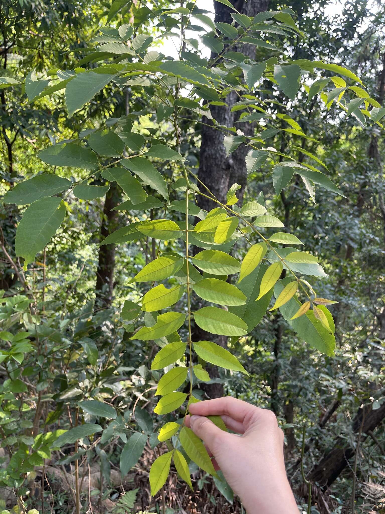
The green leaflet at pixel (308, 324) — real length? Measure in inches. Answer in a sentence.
I make the green leaflet at pixel (308, 324) about 4 inches.
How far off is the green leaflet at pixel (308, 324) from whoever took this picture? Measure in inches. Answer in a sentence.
I'd estimate 18 inches.
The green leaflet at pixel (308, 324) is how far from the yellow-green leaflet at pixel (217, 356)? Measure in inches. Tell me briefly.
Estimated: 4 inches.
